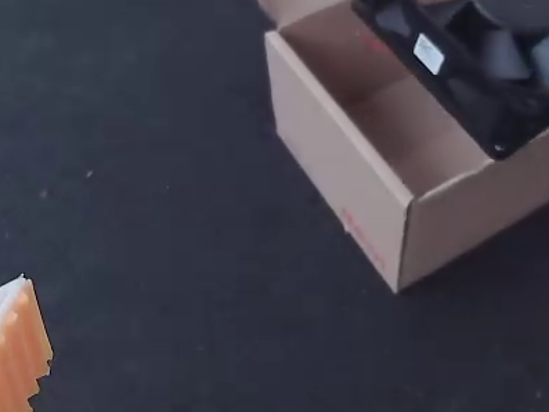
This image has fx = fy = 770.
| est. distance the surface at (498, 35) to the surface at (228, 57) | 24.2 centimetres |
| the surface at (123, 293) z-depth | 41.3 centimetres |
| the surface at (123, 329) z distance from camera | 40.1 centimetres |
